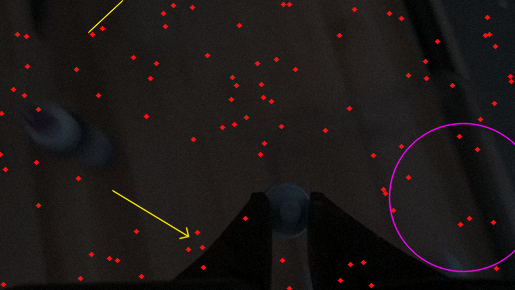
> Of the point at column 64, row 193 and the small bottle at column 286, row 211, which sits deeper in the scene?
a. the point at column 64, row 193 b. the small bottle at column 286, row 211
a. the point at column 64, row 193
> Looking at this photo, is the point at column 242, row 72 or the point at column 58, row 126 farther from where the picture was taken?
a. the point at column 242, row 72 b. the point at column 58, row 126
a. the point at column 242, row 72
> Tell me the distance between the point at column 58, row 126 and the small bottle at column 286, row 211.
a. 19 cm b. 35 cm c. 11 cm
a. 19 cm
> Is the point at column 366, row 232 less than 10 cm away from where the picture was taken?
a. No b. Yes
b. Yes
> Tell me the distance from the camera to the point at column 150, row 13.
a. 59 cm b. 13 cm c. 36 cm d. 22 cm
c. 36 cm
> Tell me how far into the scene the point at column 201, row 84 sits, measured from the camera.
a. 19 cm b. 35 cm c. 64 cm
b. 35 cm
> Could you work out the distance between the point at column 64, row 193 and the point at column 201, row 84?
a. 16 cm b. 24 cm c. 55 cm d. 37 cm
a. 16 cm
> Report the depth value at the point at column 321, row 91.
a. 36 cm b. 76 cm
a. 36 cm
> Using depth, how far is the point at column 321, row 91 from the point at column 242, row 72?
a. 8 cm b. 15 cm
a. 8 cm
